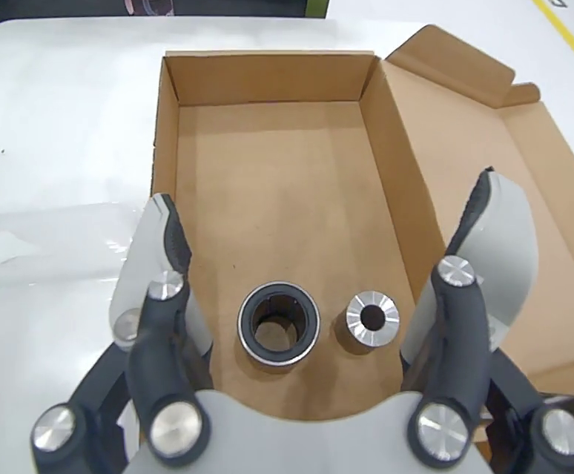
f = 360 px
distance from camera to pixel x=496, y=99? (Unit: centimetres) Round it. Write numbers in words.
forty-one centimetres
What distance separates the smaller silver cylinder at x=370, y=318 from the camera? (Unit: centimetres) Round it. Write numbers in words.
twenty-seven centimetres
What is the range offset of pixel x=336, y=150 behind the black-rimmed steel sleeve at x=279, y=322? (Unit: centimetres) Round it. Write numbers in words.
eight centimetres
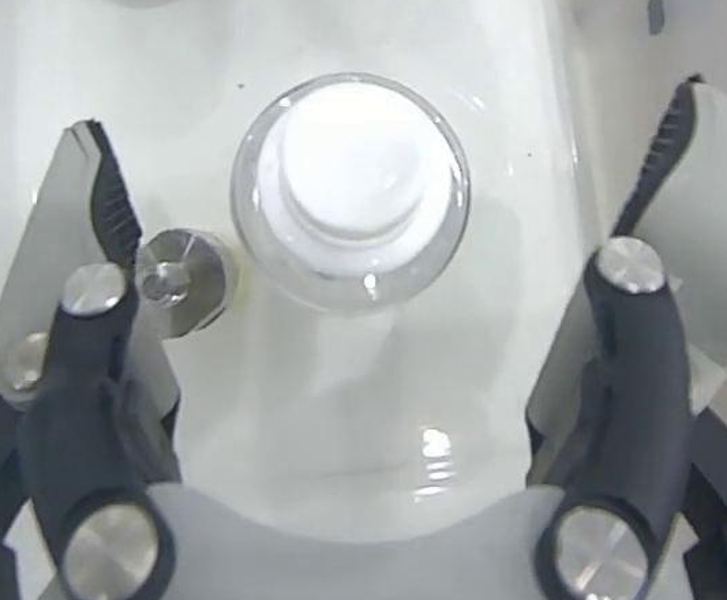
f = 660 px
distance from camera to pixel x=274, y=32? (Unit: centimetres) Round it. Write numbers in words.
twenty centimetres
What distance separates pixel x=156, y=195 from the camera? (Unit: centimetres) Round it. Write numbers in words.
twenty centimetres
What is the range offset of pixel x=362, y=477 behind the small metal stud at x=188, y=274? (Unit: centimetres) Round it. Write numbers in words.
six centimetres
